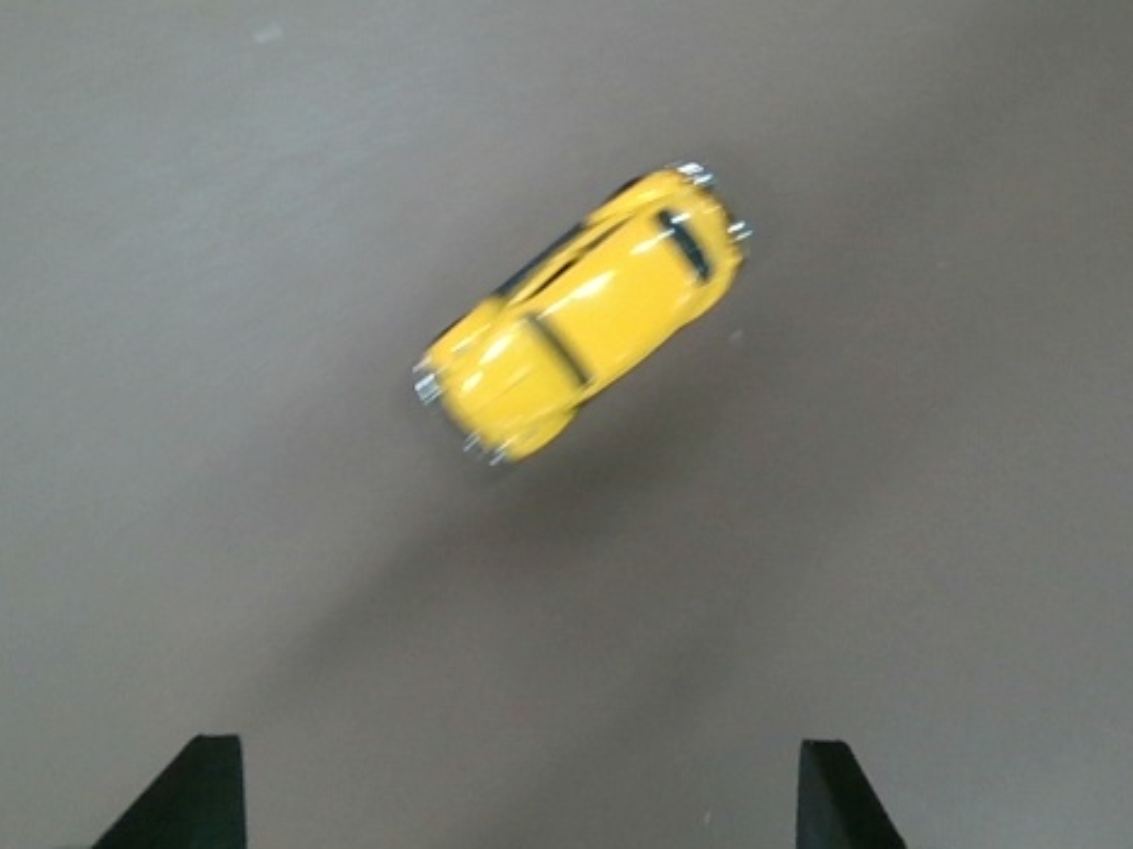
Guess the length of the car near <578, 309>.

10.9 centimetres

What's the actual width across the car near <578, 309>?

4.5 centimetres

